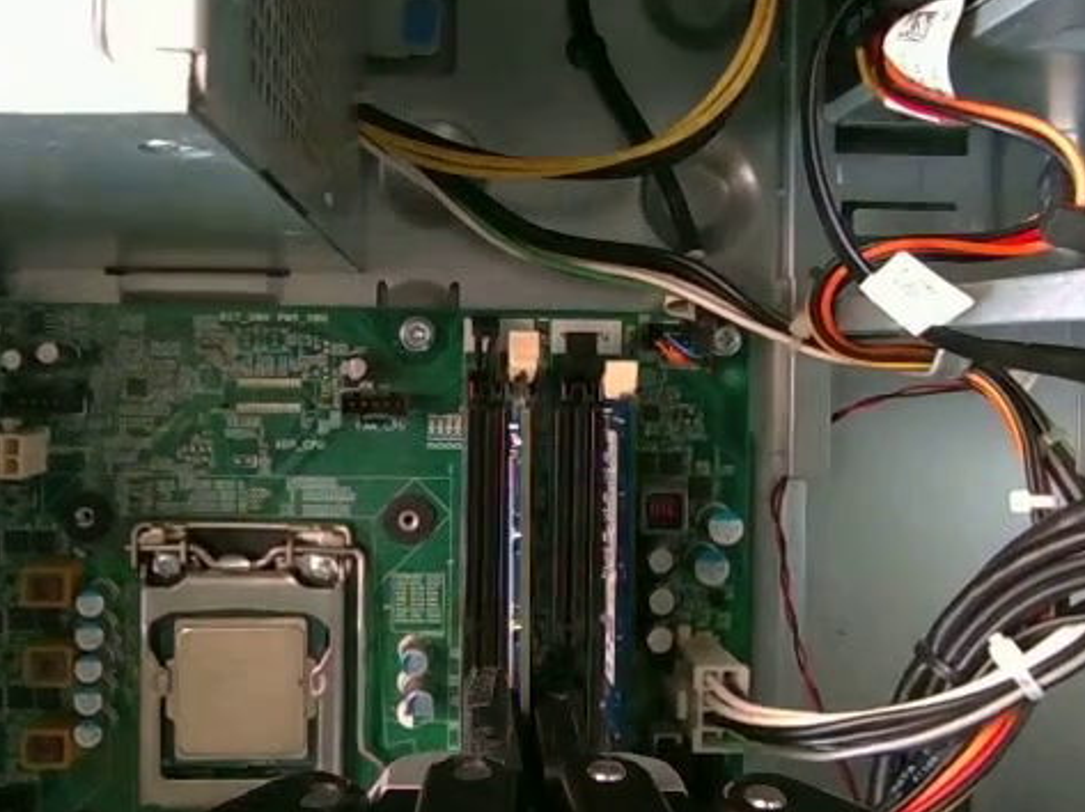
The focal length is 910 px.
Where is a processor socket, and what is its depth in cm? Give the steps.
Position in the image: (237, 684)
Opposite edges: (240, 618), (240, 762)
Span in the image = 762 - 618 = 144 px
Physical span: about 3.3 cm
Depth = focal length * physical span / span in the image = 910 * 3.3 / 144 = 20.9 cm
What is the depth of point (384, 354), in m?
0.21
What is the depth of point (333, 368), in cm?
21.3
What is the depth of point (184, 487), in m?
0.21
